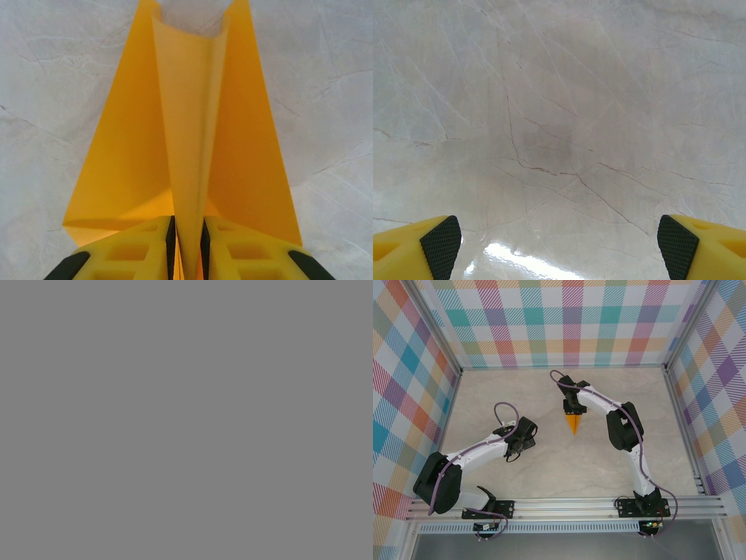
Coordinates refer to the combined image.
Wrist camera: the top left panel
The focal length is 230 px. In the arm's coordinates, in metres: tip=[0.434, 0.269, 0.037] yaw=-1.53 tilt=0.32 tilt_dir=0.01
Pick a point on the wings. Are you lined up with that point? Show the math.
Wings: pixel (129, 151)
Where the gripper would land: (186, 204)
Error right in the image: about -0.027 m
Error up in the image: about 0.028 m
Image right, in the arm's axes = (cos(yaw), sin(yaw)) = (cos(-1.53), sin(-1.53)) = (0.041, -0.999)
Image up, in the arm's axes = (-sin(yaw), cos(yaw)) = (0.999, 0.041)
Move = error right * image right + error up * image up = -0.027 * (0.041, -0.999) + 0.028 * (0.999, 0.041) = (0.027, 0.028) m
Target = tip + move = (0.434, 0.269) + (0.027, 0.028) = (0.461, 0.297) m
Length of the move = sqrt(0.027^2 + 0.028^2) = 0.039 m
Lined up (within 0.02 m)? 0.039 >= 0.02, so no
